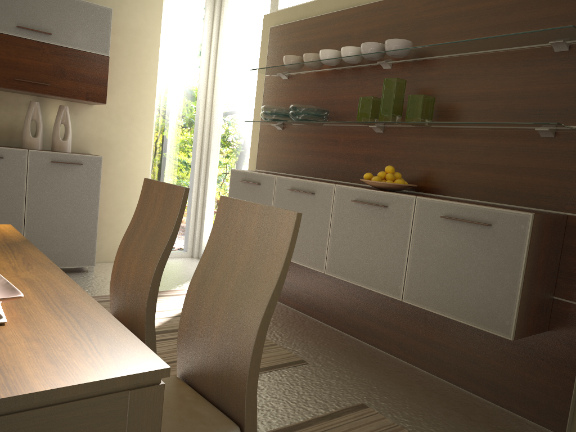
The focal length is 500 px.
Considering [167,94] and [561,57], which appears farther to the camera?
[167,94]

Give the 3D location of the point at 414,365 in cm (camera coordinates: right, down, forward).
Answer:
(76, 91, 302)

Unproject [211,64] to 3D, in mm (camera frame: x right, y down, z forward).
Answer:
(-800, -1573, 5196)

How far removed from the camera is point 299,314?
3817 millimetres

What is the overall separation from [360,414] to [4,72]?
136 inches

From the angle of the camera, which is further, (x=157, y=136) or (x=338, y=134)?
(x=157, y=136)

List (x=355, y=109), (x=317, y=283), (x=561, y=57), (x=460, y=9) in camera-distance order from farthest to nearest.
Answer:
(x=317, y=283)
(x=355, y=109)
(x=460, y=9)
(x=561, y=57)

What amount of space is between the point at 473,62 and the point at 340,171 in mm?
1157

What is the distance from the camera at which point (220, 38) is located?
5161mm

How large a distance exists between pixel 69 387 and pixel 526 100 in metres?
2.49

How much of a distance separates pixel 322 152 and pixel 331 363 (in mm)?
1540

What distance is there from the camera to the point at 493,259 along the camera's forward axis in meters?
2.27

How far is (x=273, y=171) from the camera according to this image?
4162 mm

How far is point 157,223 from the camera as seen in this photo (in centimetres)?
178

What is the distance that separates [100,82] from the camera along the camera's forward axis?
164 inches

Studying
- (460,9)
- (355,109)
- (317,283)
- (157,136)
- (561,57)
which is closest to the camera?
(561,57)

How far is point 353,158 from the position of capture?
3.45m

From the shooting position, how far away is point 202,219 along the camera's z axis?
5375mm

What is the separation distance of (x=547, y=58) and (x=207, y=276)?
2.03 m

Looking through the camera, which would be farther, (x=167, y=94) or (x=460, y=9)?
(x=167, y=94)

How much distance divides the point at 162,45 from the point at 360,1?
227 cm

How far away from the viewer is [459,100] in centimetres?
281

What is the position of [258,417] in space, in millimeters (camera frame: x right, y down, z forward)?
(-132, 897, 2226)
